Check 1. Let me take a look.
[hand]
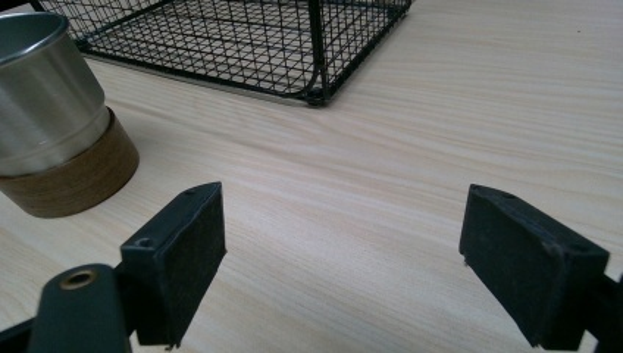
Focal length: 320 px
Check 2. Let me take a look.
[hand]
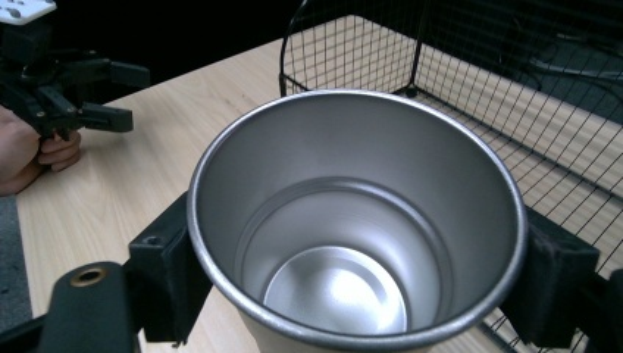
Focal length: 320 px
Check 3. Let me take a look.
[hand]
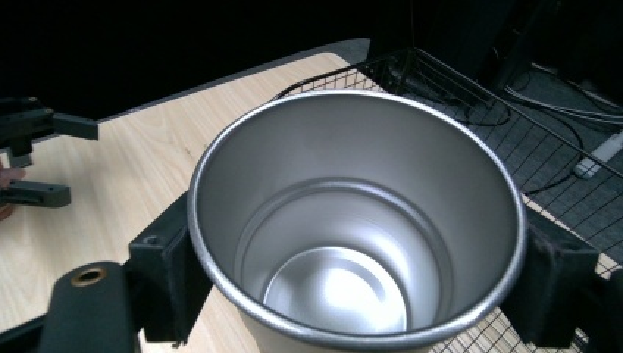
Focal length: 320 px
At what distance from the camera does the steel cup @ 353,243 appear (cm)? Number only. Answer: 13.0
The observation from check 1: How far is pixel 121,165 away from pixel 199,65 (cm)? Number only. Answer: 14.3
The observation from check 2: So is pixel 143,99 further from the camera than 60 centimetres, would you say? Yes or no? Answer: no
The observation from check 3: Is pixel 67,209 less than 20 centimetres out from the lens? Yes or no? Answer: no
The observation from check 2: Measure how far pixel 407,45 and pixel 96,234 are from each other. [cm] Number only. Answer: 51.6
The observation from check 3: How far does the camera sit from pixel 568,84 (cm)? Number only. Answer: 194.5
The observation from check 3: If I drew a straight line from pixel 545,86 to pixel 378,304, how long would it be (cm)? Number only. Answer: 236.5
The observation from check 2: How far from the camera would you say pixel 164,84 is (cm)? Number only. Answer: 48.9
